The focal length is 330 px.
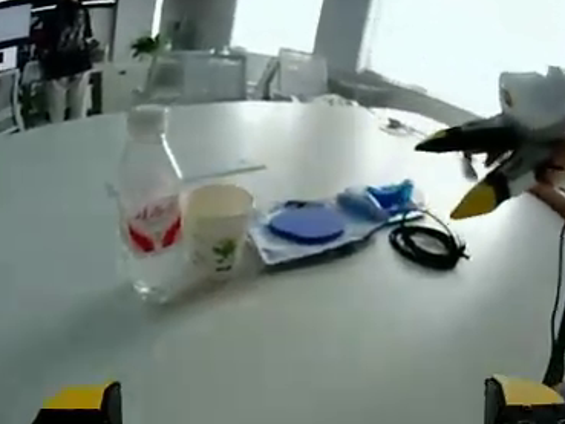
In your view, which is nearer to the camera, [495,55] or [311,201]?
[311,201]

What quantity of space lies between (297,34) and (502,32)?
89.37 inches

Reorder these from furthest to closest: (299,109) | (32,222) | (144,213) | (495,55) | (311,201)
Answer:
(495,55), (299,109), (311,201), (32,222), (144,213)

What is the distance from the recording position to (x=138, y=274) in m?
0.27

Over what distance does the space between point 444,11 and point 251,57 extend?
8.560ft

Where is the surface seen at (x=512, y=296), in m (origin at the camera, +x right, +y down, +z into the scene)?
(0.330, 0.112, 0.371)

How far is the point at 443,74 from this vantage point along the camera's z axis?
7.154 ft

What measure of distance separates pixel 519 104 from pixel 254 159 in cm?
49.1

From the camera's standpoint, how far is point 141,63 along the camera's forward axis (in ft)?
8.45

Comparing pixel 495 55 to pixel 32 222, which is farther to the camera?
pixel 495 55

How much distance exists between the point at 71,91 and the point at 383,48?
8.679 ft

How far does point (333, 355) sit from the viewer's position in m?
0.26

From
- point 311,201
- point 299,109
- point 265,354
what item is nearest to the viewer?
point 265,354

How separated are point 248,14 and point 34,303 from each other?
15.222 feet

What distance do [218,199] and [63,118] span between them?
8.631 feet

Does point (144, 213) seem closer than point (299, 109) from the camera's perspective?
Yes

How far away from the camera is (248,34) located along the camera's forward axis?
3.99 metres

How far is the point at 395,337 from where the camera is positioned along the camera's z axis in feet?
0.94

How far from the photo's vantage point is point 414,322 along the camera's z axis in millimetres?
309

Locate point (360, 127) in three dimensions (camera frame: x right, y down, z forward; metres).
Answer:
(0.271, -0.299, 1.095)

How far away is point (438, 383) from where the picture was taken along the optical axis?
0.24 m

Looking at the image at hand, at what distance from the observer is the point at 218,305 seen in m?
0.30

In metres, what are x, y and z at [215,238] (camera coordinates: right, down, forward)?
(-0.063, 0.024, 0.300)
